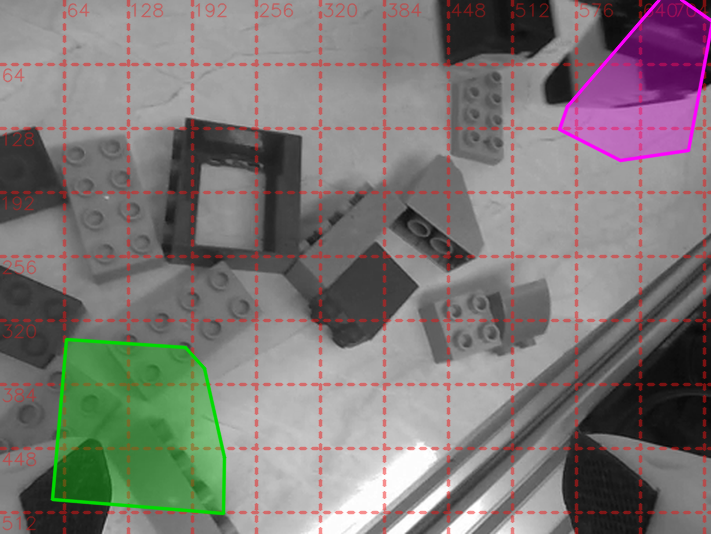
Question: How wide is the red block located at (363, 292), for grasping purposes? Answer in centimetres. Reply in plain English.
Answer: Edge to edge, the red block located at (363, 292) spans 3.1 centimeters.

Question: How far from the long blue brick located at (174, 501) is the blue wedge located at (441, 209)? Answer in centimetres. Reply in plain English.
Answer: The Euclidean distance from the blue wedge located at (441, 209) to the long blue brick located at (174, 501) measures 18.4 centimeters.

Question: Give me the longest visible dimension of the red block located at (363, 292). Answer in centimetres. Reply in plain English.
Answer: The length of the red block located at (363, 292) is about 4.7 centimeters.

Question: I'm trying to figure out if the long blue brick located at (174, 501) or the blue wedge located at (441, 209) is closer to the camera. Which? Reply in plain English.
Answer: Between the long blue brick located at (174, 501) and the blue wedge located at (441, 209), the one that comes first in depth is the long blue brick.

